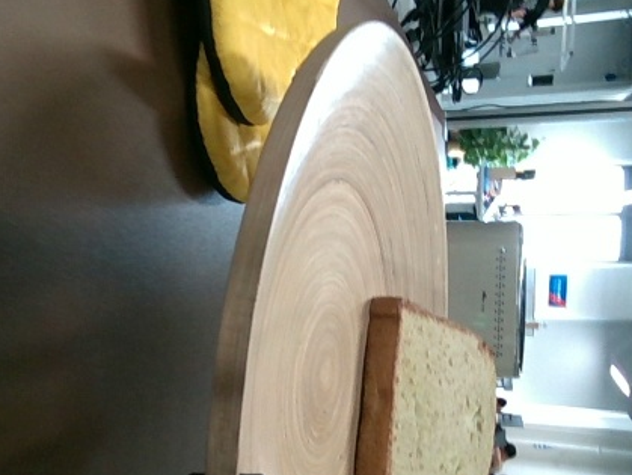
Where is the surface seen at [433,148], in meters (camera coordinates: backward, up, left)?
(-0.322, 0.047, -0.062)

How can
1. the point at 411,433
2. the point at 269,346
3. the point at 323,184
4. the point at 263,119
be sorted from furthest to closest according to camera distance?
the point at 411,433, the point at 263,119, the point at 323,184, the point at 269,346

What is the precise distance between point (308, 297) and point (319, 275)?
0.043ft

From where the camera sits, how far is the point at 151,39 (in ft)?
0.813

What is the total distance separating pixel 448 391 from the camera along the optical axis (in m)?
0.336

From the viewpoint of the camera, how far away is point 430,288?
0.346 metres

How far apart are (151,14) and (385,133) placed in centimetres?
11.5

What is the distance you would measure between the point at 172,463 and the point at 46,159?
0.150m

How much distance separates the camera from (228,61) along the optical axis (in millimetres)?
247

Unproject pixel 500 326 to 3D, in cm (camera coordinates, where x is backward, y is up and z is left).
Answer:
(-90.3, -13.6, -27.7)

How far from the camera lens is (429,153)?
0.320 m

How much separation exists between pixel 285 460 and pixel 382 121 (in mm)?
153

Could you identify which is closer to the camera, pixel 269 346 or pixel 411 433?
pixel 269 346

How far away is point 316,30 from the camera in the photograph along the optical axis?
1.141 ft

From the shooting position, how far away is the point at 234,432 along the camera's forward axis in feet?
0.421

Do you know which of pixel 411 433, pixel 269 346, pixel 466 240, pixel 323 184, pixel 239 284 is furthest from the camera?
pixel 466 240

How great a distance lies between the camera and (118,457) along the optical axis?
0.218 m

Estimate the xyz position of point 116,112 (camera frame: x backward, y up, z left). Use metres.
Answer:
(-0.223, 0.048, 0.077)

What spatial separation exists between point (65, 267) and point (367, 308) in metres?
0.152

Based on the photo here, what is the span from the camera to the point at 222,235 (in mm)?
313

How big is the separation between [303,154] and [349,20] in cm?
41.6

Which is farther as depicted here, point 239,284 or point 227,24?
point 227,24

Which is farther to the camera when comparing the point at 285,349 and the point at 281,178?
the point at 285,349
